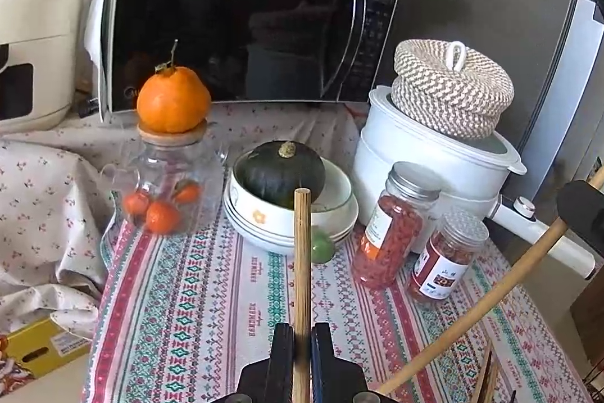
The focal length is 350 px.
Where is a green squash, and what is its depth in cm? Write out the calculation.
Location: (273, 170)
Edge pixels: (241, 158), (324, 185)
Size in pixels = √((324 − 241)² + (185 − 158)²) = 87 px
Actual size ≈ 10.4 cm
Depth = focal length × actual size ÷ size in pixels = 350 × 10.4 ÷ 87 = 41.8 cm
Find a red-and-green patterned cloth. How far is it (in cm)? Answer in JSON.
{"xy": [189, 309], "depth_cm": 32.9}
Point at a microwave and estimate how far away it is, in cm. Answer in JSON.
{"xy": [271, 17], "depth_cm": 40.5}
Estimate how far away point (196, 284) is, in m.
0.356
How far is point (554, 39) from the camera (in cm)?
40.6
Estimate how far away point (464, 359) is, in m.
0.353
